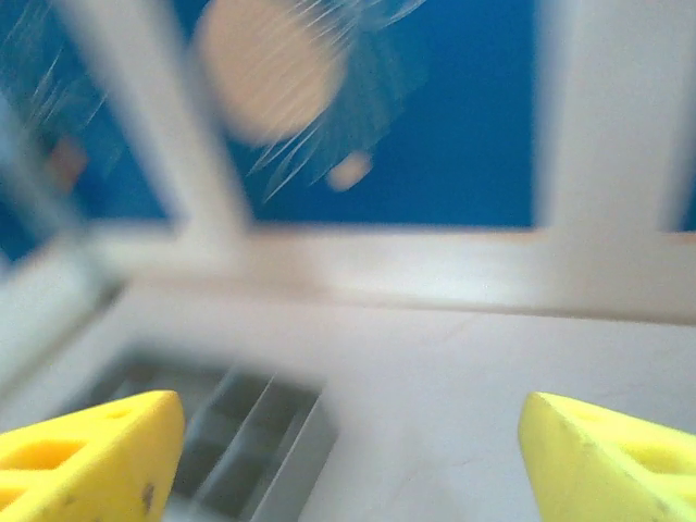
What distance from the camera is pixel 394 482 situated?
1.424 feet

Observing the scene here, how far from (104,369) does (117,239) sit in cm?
33.1

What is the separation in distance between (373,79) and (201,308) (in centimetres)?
48.9

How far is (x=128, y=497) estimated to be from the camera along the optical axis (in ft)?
0.240

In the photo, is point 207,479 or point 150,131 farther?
point 150,131

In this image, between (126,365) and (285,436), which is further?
(126,365)

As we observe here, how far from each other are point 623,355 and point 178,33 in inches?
25.85

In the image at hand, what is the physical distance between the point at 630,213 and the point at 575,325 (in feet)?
0.517

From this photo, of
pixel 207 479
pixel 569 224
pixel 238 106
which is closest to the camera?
pixel 207 479

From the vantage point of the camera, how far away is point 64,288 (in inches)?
32.45

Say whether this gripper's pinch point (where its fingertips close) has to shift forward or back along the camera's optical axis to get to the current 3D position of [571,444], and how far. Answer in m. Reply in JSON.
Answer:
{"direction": "back", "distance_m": 0.020}

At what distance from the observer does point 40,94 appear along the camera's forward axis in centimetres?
65.4

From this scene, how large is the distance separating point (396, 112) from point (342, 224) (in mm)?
181

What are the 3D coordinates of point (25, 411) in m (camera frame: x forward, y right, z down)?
(0.636, -0.482, 0.226)

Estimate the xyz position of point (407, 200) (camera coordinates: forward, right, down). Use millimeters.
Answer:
(550, 79, -78)

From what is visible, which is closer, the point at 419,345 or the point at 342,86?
the point at 342,86

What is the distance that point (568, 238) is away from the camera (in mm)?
505

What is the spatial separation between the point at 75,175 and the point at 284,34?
0.490m

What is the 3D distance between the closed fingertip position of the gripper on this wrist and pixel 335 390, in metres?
0.469

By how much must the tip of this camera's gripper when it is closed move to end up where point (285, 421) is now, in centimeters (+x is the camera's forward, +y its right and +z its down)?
(33.7, -6.3, 12.8)

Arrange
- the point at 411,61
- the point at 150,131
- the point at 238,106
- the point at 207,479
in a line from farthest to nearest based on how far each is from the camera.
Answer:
the point at 150,131 → the point at 238,106 → the point at 411,61 → the point at 207,479

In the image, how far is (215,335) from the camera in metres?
0.682

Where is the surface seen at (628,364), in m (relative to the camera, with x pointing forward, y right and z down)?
(0.482, 0.322, 0.118)

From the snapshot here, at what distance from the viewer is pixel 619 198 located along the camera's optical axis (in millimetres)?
458

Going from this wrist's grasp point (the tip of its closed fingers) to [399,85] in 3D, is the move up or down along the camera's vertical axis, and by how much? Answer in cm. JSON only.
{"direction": "up", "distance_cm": 22.7}

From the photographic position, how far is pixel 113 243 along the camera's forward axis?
2.673ft

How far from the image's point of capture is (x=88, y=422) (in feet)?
0.245
